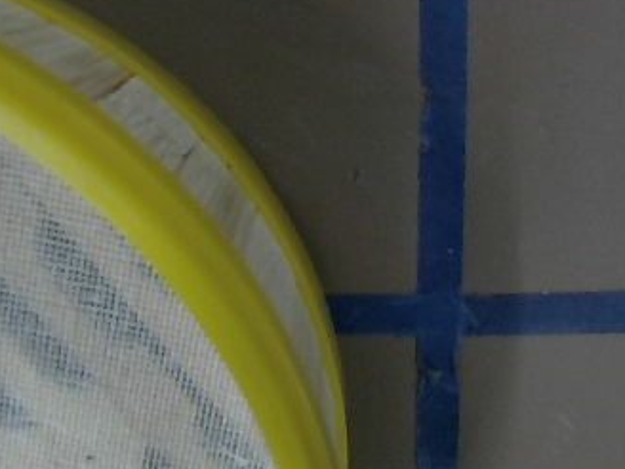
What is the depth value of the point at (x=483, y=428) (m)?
Its depth is about 0.206 m.

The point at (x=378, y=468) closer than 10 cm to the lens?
no

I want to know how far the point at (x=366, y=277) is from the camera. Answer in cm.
It's roughly 19.6 cm from the lens.

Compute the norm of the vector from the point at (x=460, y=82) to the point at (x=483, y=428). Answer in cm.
Close to 8.0 cm.

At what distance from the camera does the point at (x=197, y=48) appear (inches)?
Somewhere near 7.1 in.

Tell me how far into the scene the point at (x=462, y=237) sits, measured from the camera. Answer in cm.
Around 19.3 cm.

